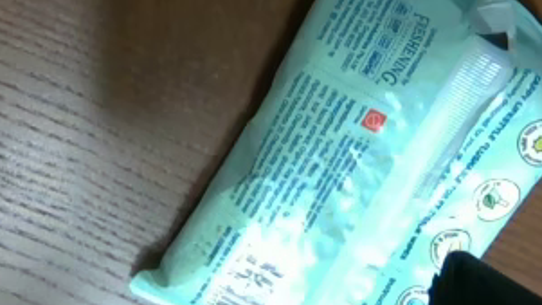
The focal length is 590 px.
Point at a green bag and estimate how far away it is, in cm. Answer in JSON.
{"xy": [427, 105], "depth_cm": 14.8}
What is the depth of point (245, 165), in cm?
15.8
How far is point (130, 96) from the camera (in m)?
0.17
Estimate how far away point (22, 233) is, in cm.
17.9
